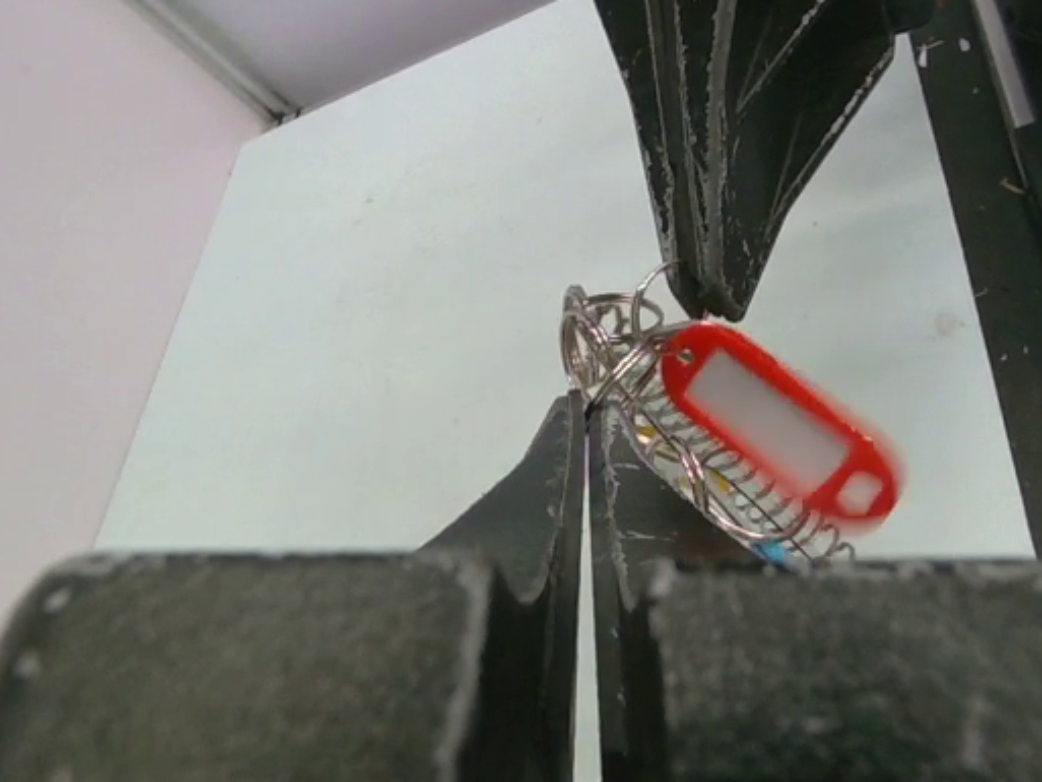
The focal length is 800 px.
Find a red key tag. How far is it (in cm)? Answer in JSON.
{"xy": [736, 393], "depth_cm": 15.5}
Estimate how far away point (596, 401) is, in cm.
14.4
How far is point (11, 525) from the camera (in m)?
0.614
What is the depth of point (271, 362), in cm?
66.9
